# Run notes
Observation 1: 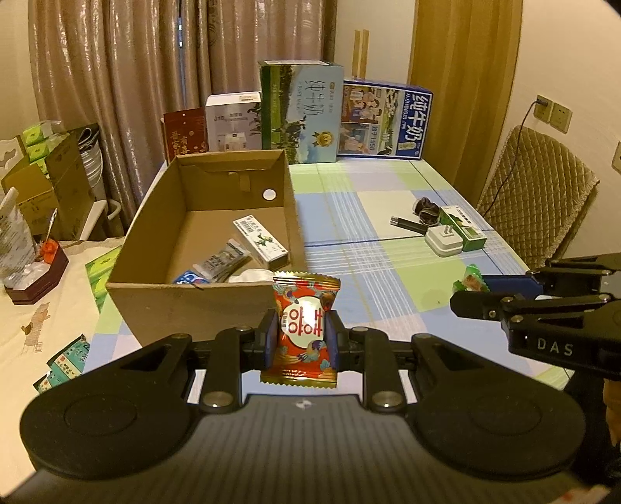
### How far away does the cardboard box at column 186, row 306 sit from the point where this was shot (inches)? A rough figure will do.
Approximately 11 in.

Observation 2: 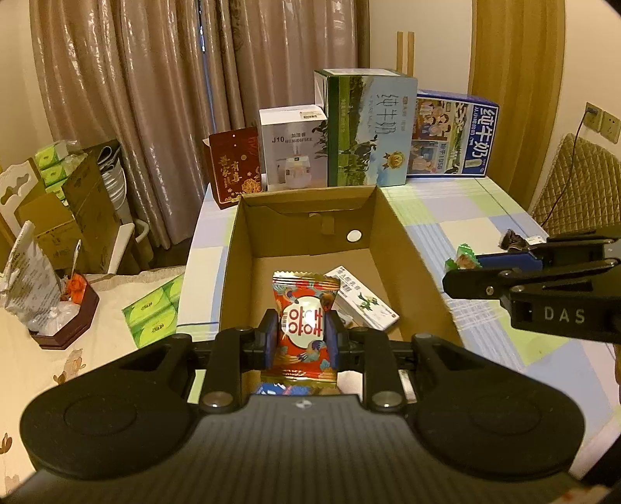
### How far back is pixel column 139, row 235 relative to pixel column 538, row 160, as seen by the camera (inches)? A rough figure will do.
Depth difference is 23 in.

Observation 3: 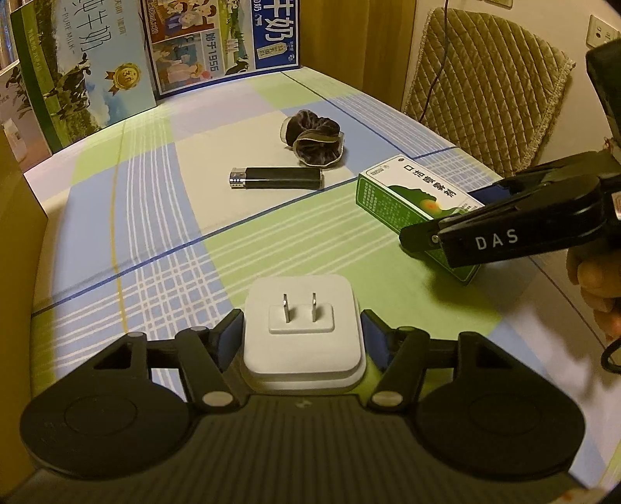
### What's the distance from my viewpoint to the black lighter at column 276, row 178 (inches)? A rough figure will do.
Roughly 10 in.

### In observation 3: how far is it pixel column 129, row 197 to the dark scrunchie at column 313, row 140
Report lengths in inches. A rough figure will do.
approx 7 in

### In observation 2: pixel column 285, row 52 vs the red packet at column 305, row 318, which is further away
Pixel column 285, row 52 is more distant.

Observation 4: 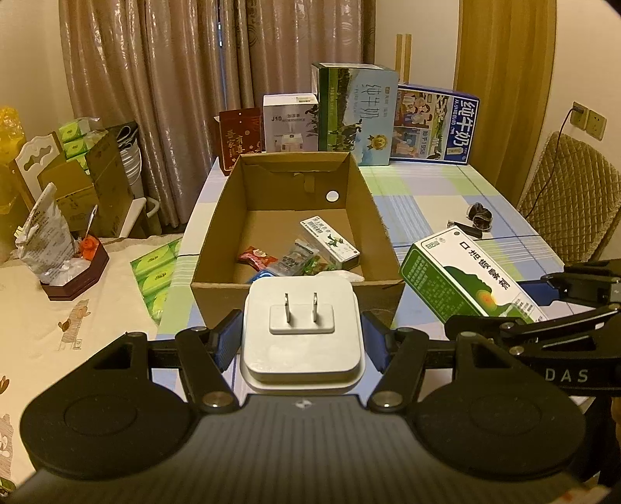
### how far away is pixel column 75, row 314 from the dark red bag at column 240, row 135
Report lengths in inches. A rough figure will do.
roughly 29 in

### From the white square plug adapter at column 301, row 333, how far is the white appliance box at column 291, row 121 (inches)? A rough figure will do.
Around 25 in, point to point.

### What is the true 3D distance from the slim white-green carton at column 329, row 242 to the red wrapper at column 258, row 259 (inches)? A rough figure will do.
I'd say 5 in.

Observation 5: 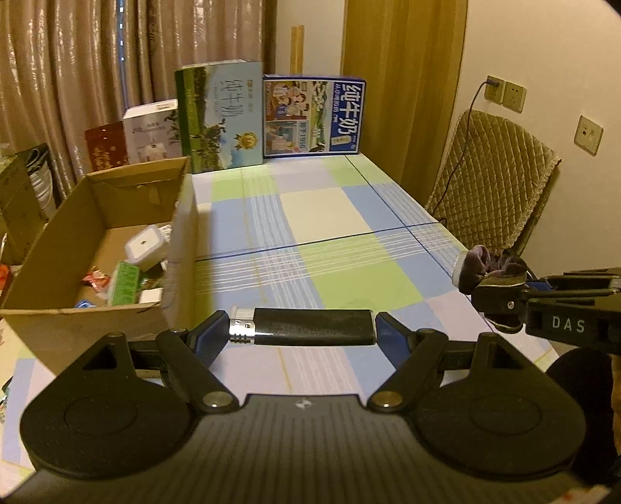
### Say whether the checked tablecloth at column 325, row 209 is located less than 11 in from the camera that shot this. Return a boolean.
false

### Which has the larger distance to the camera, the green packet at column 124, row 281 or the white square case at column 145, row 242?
The white square case is farther.

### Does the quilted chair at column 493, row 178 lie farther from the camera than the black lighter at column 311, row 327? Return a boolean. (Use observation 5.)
true

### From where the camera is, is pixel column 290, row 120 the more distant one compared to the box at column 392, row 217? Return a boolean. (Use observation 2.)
true

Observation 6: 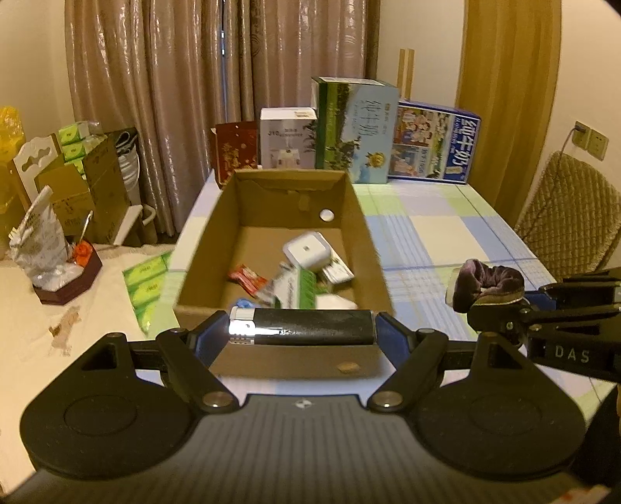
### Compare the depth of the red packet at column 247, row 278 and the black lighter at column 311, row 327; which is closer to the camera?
The black lighter is closer to the camera.

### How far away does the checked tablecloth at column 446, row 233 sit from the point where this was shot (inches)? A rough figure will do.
I'd say 23 in.

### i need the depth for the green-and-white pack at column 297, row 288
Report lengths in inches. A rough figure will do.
Approximately 14 in.

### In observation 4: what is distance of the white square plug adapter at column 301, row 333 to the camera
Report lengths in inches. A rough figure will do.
The camera is 5 in from the white square plug adapter at column 301, row 333.

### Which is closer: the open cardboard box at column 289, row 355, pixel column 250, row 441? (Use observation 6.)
Pixel column 250, row 441 is closer to the camera.

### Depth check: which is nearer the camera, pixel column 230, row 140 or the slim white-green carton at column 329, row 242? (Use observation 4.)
The slim white-green carton at column 329, row 242, I think.

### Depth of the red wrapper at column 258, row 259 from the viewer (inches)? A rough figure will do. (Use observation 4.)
Looks like 18 in.

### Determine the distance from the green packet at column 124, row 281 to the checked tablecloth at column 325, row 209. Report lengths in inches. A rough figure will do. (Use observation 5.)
roughly 16 in

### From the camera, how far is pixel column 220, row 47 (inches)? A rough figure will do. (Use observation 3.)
Approximately 16 in.

